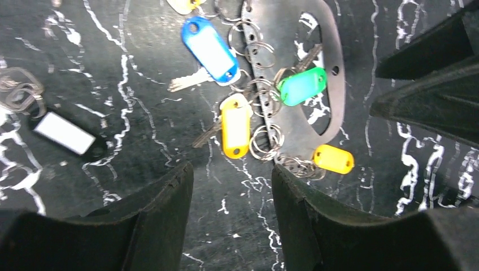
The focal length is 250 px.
Reading the image from its top edge downward, does the green key near (x=300, y=87) come before the small yellow tag near (x=333, y=159)? Answer in JSON. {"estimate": "yes"}
Does the left half of the photo contain less or more of the small yellow tag near (x=333, y=159) than the right half? Answer in JSON. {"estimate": "less"}
